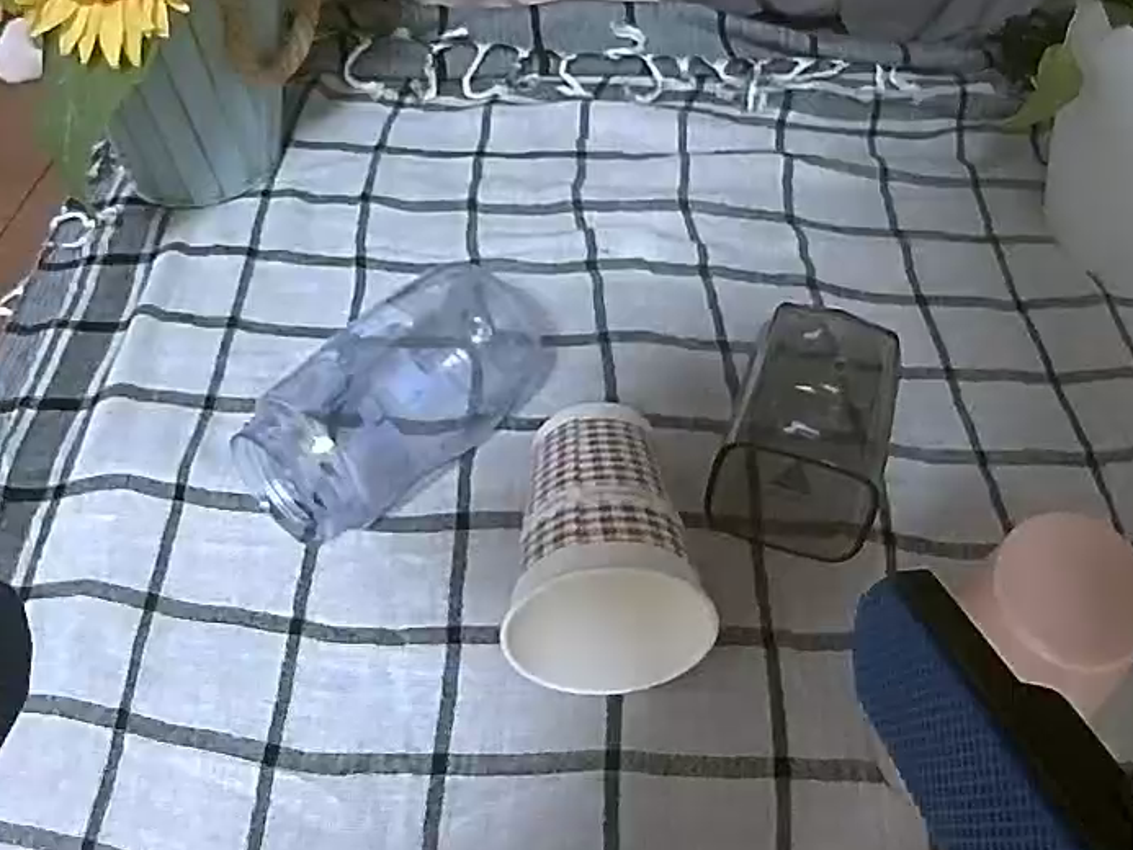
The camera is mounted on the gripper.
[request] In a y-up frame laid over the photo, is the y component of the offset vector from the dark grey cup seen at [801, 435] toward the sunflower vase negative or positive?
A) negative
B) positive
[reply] B) positive
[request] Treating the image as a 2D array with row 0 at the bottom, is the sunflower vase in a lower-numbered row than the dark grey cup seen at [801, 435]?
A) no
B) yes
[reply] A) no
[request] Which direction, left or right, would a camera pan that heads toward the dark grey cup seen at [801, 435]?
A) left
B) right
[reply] B) right
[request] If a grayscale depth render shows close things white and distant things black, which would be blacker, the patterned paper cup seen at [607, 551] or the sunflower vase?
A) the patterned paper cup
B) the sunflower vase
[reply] B) the sunflower vase
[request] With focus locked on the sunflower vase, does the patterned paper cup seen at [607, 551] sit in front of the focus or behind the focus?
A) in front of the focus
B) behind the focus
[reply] A) in front of the focus
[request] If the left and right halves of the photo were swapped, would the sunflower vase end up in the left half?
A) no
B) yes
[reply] A) no
